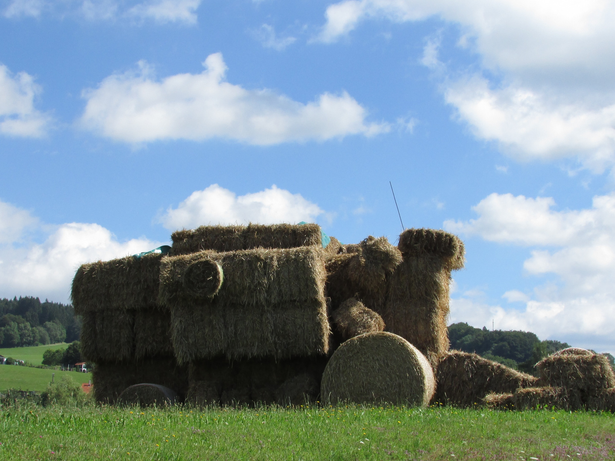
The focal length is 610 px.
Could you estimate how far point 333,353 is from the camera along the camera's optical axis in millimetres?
12803

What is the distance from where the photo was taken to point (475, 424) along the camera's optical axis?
9.04 metres

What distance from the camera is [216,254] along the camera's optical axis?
524 inches

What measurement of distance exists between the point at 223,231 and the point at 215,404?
14.2ft

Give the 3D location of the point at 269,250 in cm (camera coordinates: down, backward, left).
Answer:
(43, -1327, 83)

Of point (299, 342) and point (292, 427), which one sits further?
point (299, 342)

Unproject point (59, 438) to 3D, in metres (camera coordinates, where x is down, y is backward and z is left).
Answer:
(2.55, -7.47, 3.04)

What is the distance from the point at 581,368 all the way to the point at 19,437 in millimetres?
9666

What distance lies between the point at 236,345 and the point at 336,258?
3.26 meters

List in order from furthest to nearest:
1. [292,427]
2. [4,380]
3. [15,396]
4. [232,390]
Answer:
1. [4,380]
2. [232,390]
3. [15,396]
4. [292,427]

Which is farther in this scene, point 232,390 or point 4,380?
point 4,380

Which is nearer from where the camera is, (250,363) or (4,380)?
(250,363)

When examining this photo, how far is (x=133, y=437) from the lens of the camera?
25.7 ft

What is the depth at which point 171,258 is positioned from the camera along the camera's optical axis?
13.5 metres

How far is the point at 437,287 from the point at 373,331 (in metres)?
2.20

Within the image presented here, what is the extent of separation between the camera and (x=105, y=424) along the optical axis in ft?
27.7

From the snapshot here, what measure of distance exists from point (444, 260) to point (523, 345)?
59.9 metres

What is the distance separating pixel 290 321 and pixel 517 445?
5.84m

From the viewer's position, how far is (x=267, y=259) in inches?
511

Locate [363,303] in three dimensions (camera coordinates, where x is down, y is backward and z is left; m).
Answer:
(1.67, -14.06, -1.29)

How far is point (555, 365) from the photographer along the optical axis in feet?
39.0

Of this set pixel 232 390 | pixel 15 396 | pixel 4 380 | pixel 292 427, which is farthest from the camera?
pixel 4 380

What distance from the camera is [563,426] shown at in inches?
361
